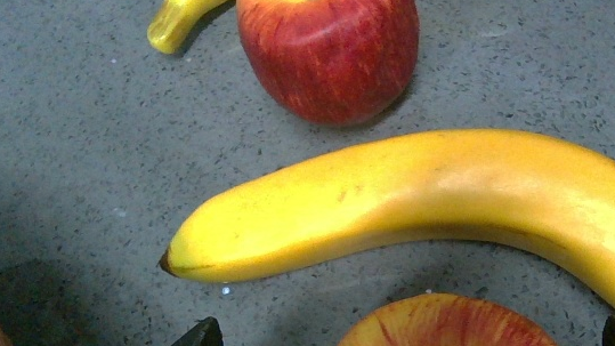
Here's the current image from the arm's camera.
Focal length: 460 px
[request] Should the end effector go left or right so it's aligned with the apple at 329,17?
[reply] Left.
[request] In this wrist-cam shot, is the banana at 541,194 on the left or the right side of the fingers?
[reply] Right.
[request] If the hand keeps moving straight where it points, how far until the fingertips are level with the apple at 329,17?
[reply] Around 8.6 centimeters.
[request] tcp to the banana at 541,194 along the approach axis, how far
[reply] Around 5.0 centimeters.
